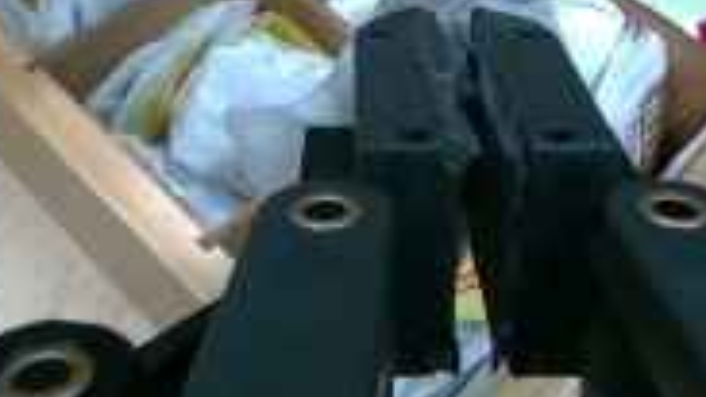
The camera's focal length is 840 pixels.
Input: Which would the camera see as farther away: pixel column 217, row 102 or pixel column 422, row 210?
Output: pixel column 217, row 102
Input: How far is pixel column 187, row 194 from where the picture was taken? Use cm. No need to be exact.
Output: 23
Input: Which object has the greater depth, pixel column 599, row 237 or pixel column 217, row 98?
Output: pixel column 217, row 98
